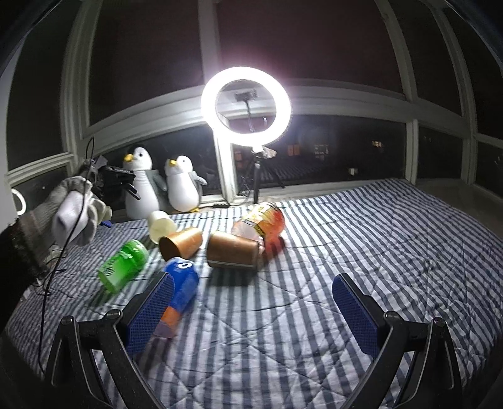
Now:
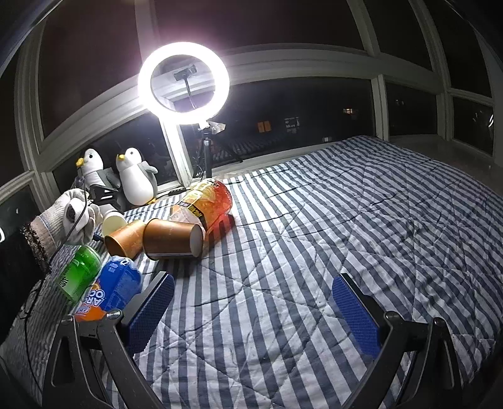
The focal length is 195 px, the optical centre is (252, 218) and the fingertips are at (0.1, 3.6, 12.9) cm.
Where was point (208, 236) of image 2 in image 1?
[262, 253]
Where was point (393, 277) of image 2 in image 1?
[410, 301]
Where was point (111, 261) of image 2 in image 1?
[175, 262]
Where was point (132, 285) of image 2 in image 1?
[193, 287]
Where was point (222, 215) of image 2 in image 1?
[275, 236]
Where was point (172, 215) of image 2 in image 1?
[232, 229]
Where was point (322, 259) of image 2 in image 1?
[358, 282]
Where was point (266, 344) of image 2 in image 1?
[317, 342]
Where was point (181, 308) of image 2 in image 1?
[242, 311]
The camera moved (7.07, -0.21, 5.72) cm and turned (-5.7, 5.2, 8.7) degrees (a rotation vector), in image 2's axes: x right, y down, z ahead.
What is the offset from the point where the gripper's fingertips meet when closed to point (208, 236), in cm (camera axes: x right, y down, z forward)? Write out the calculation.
Same point in image 1: (262, 253)
Lens distortion: small
With the camera's turn undone = (262, 253) rotated by (5.7, -5.2, -8.7) degrees = (248, 233)
Disparity in x = 248 - 208 = 40 px
Pixels from centre = 248 - 252 = -4 px
Depth = (focal length × move right - pixels from centre × move ahead) / disparity = (195 × 7.07 - (-4) × 5.72) / 40 = (1378.65 - (-22.88)) / 40 = 1401.53 / 40 = 35.0 cm
Right of the camera = (x - centre x) × depth / focal length = (208 - 252) × 35.0 / 195 = -7.9 cm
Down from the camera = (y - centre y) × depth / focal length = (236 - 218) × 35.0 / 195 = 3.2 cm
From the fingertips = (right, down, depth) - fingertips = (-7.9, 3.2, 35.0) - (0.1, 3.6, 12.9) = (-8.0, -0.4, 22.1) cm
If I closed now, would that point be between the fingertips? no
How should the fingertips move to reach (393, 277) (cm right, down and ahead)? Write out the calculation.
Same point in image 1: (410, 301)
Lens distortion: too large to triangulate
Depth by eye ≈ 18.4 cm
Right of the camera ≈ 17.2 cm
Down from the camera ≈ 7.3 cm
From the fingertips = (right, down, depth) - fingertips = (17.2, 7.3, 18.4) - (0.1, 3.6, 12.9) = (17.1, 3.7, 5.5) cm
If I closed now, would that point be between the fingertips? no
